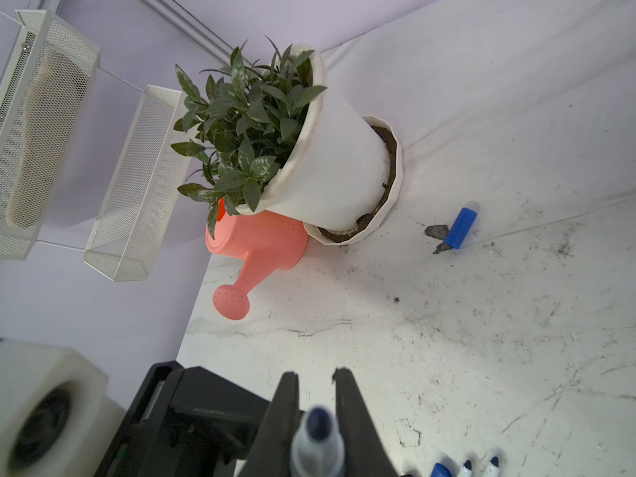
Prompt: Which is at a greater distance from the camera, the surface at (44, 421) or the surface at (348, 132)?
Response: surface at (348, 132)

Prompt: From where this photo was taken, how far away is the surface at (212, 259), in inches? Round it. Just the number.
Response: 25

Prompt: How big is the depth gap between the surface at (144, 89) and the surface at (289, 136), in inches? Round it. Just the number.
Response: 12

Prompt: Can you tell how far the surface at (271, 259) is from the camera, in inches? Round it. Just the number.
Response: 14

